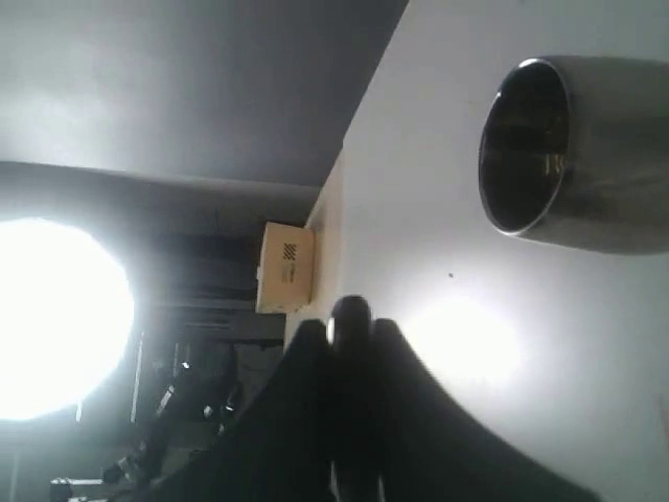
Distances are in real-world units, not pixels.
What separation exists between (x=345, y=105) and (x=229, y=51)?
1.171ft

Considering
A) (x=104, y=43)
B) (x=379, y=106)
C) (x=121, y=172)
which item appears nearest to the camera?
(x=379, y=106)

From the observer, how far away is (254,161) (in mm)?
1710

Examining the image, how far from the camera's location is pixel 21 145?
162.1 cm

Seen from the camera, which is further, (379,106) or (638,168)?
(379,106)

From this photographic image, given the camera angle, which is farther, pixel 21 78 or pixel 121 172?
pixel 121 172

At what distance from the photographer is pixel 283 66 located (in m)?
1.25

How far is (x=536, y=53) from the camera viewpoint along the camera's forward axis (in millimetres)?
356

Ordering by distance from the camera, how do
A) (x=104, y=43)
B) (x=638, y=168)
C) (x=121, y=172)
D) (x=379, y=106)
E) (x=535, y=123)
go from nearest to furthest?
(x=638, y=168)
(x=535, y=123)
(x=379, y=106)
(x=104, y=43)
(x=121, y=172)

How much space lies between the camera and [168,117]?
57.20 inches

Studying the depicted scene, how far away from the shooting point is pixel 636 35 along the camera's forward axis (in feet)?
0.86

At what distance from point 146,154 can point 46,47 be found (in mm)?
510

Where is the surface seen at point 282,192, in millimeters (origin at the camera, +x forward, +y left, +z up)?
(1938, 190, 131)

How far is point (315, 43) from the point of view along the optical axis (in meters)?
1.18

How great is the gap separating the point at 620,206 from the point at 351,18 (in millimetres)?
1027

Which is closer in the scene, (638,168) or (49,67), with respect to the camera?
(638,168)

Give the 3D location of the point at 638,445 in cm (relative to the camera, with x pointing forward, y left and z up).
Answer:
(23.0, -13.5, -9.6)

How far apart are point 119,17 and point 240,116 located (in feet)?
1.40

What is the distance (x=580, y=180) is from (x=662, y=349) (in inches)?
3.95

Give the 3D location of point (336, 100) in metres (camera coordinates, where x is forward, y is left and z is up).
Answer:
(1.396, -0.008, 0.343)

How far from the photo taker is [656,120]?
18.2 centimetres

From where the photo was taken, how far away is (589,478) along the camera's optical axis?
0.850 feet

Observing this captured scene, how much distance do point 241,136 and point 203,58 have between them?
0.37 m
